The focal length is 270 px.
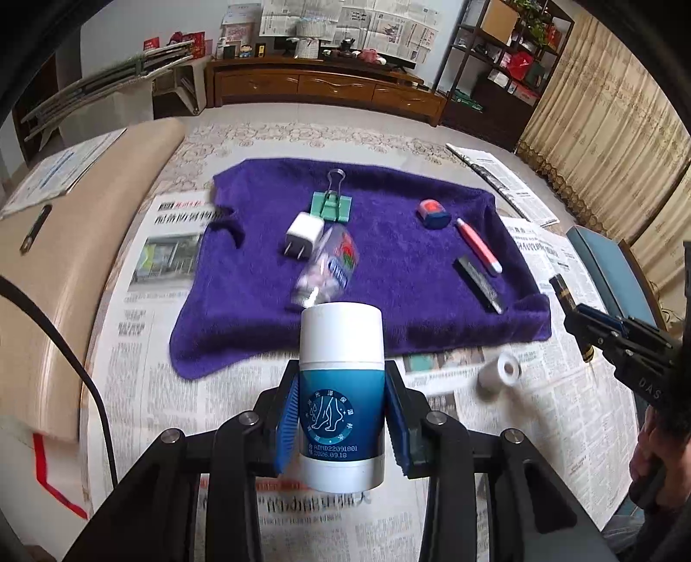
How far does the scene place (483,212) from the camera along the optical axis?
0.315 metres

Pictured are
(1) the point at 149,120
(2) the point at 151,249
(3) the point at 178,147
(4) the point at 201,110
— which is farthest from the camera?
(4) the point at 201,110

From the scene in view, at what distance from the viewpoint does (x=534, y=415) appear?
7.81 inches

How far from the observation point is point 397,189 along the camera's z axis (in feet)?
1.025

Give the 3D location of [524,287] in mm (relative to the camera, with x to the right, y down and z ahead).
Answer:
(213, -16, 255)

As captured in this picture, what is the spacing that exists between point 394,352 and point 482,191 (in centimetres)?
28.0

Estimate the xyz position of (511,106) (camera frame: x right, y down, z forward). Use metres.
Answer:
(1.626, -1.864, 1.625)

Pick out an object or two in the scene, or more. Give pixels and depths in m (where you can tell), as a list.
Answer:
- small white roll (499, 374): 0.185 m
- purple towel (389, 303): 0.230 m
- newspaper (143, 368): 0.162 m
- clear small bottle (328, 268)

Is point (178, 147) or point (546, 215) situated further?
point (546, 215)

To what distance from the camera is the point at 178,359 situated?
166mm

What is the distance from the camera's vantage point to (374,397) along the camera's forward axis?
92mm

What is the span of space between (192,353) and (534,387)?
12.52 inches

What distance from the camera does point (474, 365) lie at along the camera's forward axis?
217 mm

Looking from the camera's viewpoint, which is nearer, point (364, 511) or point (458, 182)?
point (364, 511)

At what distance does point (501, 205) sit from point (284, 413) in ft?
1.613

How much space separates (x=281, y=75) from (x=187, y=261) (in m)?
1.893

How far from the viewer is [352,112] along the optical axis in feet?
5.157

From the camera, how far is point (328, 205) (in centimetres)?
26.5
